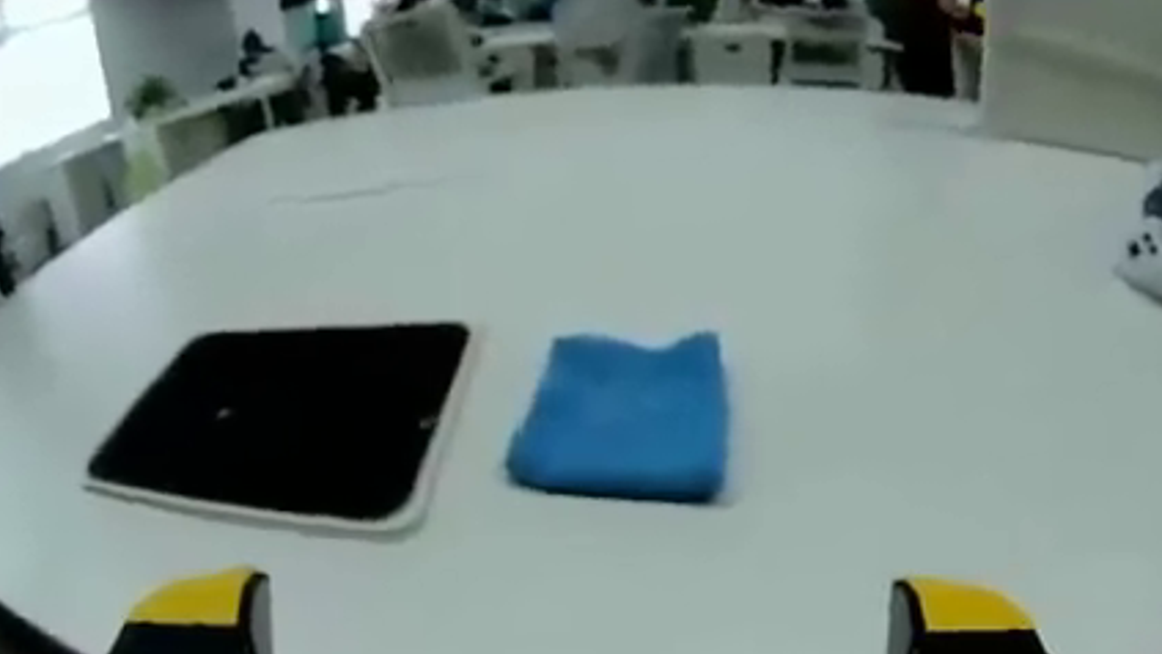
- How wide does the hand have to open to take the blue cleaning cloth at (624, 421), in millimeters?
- ~92 mm.
